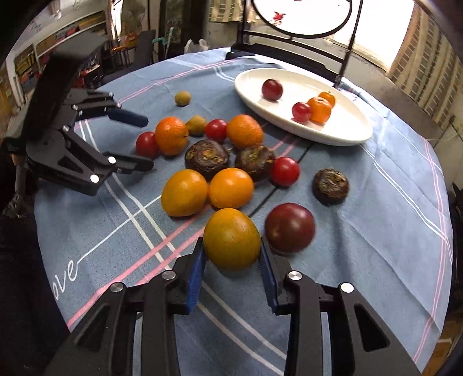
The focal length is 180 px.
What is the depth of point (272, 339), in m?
0.099
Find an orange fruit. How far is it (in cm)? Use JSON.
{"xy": [245, 132], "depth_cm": 17.8}
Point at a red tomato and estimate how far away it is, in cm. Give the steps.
Position in the image: (285, 171)
Opposite edges: (281, 185), (290, 157)
Size in pixels = sqrt((290 - 281)^2 + (185 - 157)^2) = 29 px
Actual size: about 2.9 cm
Depth = focal length * actual size / size in pixels = 180 * 2.9 / 29 = 18.0 cm
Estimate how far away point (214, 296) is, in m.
0.116
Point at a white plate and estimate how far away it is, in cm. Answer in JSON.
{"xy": [347, 127], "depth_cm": 25.2}
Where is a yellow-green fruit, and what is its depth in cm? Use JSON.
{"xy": [182, 97], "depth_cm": 24.2}
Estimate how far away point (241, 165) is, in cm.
16.6
